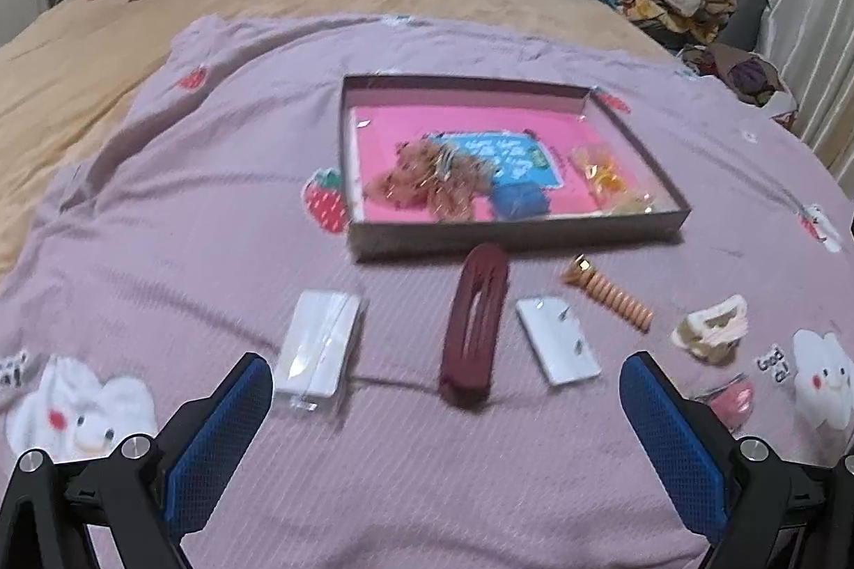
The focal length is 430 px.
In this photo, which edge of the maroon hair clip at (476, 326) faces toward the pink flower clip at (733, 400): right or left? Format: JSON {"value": "right"}
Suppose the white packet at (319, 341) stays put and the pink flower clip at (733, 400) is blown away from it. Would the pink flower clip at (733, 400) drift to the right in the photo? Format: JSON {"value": "yes"}
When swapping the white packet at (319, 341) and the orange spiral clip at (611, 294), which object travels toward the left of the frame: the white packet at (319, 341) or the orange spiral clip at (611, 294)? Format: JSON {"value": "the orange spiral clip"}
